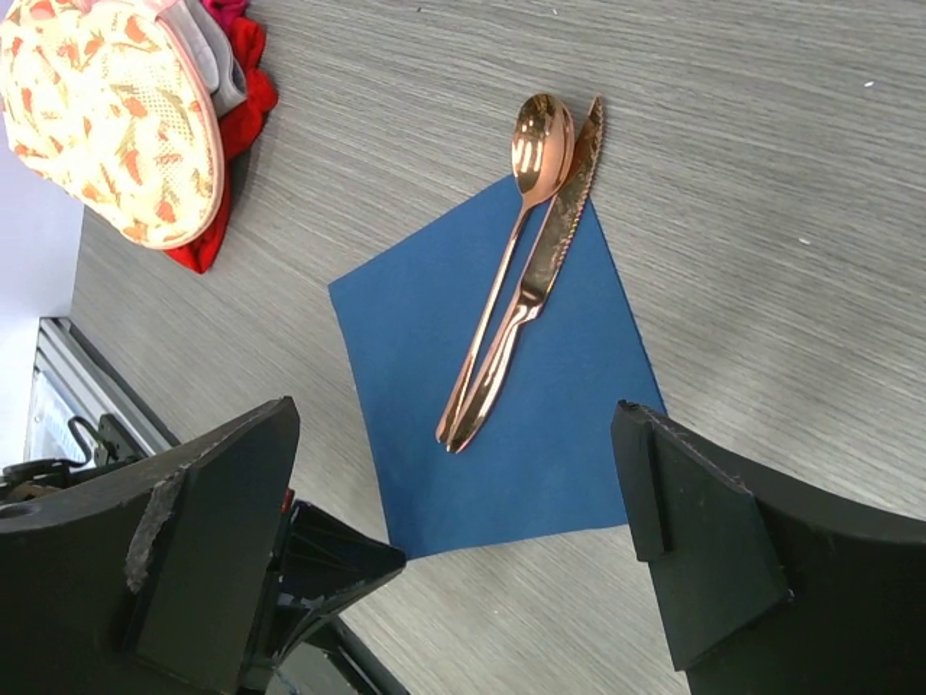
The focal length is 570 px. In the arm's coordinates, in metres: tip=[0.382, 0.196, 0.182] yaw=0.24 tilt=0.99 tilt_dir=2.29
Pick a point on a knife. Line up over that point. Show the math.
Knife: pixel (547, 254)
Spot straight below the gripper: (647, 374)
Offset right in the image ≈ -0.053 m
Offset up in the image ≈ 0.064 m
Image right, in the arm's axes = (cos(yaw), sin(yaw)) = (cos(0.24), sin(0.24)) = (0.971, 0.238)
Image up, in the arm's axes = (-sin(yaw), cos(yaw)) = (-0.238, 0.971)
Move = offset right * image right + offset up * image up = -0.053 * (0.971, 0.238) + 0.064 * (-0.238, 0.971) = (-0.067, 0.050) m
New position = tip + move = (0.382, 0.196) + (-0.067, 0.050) = (0.315, 0.246) m
Distance to move = sqrt((-0.067)^2 + 0.050^2) = 0.084 m
Lined up to begin with (within 0.02 m)? 0.084 >= 0.02, so no
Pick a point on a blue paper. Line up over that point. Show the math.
Blue paper: pixel (536, 477)
Spot straight below the gripper: (647, 374)
Offset right in the image ≈ -0.063 m
Offset up in the image ≈ -0.062 m
Image right, in the arm's axes = (cos(yaw), sin(yaw)) = (cos(0.24), sin(0.24)) = (0.971, 0.238)
Image up, in the arm's axes = (-sin(yaw), cos(yaw)) = (-0.238, 0.971)
Move = offset right * image right + offset up * image up = -0.063 * (0.971, 0.238) + (-0.062) * (-0.238, 0.971) = (-0.046, -0.075) m
New position = tip + move = (0.382, 0.196) + (-0.046, -0.075) = (0.336, 0.121) m
Distance to move = sqrt((-0.046)^2 + (-0.075)^2) = 0.088 m
Lined up to begin with (within 0.02 m)? 0.088 >= 0.02, so no
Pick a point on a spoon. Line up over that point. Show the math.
Spoon: pixel (544, 138)
Spot straight below the gripper: (647, 374)
Offset right in the image ≈ -0.044 m
Offset up in the image ≈ 0.117 m
Image right, in the arm's axes = (cos(yaw), sin(yaw)) = (cos(0.24), sin(0.24)) = (0.971, 0.238)
Image up, in the arm's axes = (-sin(yaw), cos(yaw)) = (-0.238, 0.971)
Move = offset right * image right + offset up * image up = -0.044 * (0.971, 0.238) + 0.117 * (-0.238, 0.971) = (-0.071, 0.103) m
New position = tip + move = (0.382, 0.196) + (-0.071, 0.103) = (0.311, 0.299) m
Distance to move = sqrt((-0.071)^2 + 0.103^2) = 0.125 m
Lined up to begin with (within 0.02 m)? 0.125 >= 0.02, so no
